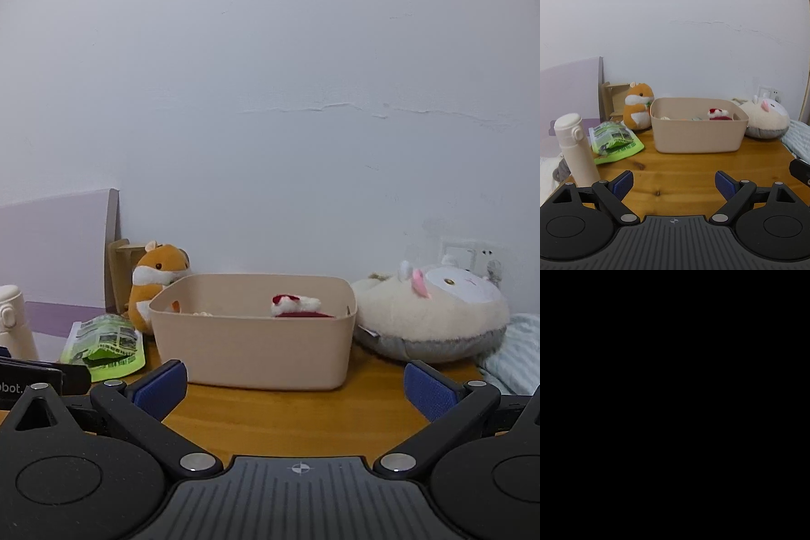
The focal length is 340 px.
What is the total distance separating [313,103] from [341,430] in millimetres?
642

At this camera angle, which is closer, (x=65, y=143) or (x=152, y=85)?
(x=152, y=85)

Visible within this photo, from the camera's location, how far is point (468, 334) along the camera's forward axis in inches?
17.02

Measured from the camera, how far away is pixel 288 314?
0.48 m

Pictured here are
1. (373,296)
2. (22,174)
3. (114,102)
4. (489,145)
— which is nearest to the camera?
(373,296)

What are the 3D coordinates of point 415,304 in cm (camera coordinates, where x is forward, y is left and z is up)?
(46.4, -21.3, -5.0)

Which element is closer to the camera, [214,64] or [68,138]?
[214,64]

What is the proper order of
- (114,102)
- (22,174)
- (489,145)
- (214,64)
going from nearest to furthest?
(489,145)
(214,64)
(114,102)
(22,174)

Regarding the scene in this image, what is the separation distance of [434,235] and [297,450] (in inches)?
22.48

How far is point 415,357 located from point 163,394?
0.45 m

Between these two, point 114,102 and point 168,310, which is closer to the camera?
point 168,310

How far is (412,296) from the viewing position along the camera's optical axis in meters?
0.48

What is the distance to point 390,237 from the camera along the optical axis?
72.1 cm

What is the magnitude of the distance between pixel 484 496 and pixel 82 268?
90.9 centimetres

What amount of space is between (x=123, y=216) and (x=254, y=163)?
0.37 meters

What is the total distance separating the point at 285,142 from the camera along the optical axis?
711 millimetres

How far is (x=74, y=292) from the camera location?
0.79 meters

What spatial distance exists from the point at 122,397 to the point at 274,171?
2.292 ft

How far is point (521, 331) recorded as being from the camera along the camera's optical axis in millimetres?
534

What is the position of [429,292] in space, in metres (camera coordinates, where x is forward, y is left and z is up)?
(0.469, -0.238, -0.033)

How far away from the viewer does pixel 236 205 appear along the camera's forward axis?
765 mm

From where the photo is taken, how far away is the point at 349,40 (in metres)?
0.62

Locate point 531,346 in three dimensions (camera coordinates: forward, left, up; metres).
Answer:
(0.476, -0.474, -0.137)
